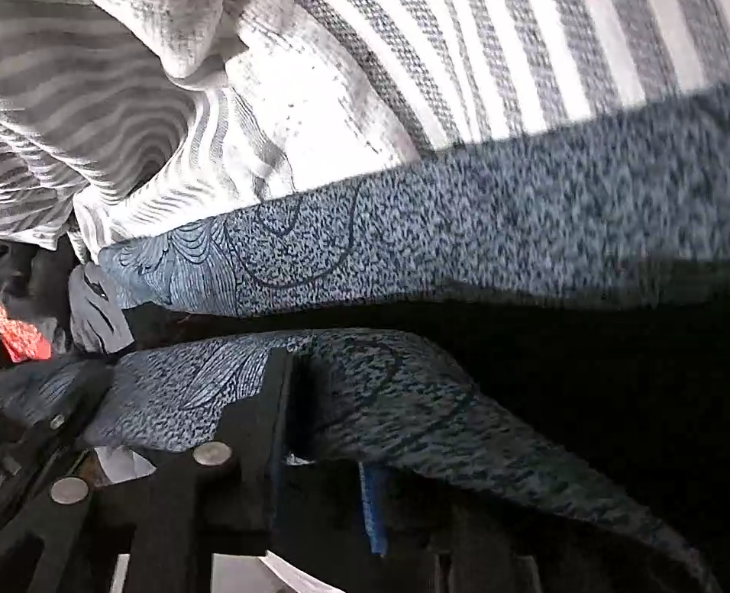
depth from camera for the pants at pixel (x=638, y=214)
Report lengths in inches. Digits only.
3.0
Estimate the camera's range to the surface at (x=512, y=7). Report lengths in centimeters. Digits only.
7.3
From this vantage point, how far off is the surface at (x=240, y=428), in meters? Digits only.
0.090
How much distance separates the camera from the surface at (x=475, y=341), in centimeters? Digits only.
11.8
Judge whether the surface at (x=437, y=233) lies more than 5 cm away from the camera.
Yes.
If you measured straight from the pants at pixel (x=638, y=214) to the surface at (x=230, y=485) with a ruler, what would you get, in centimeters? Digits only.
8.7
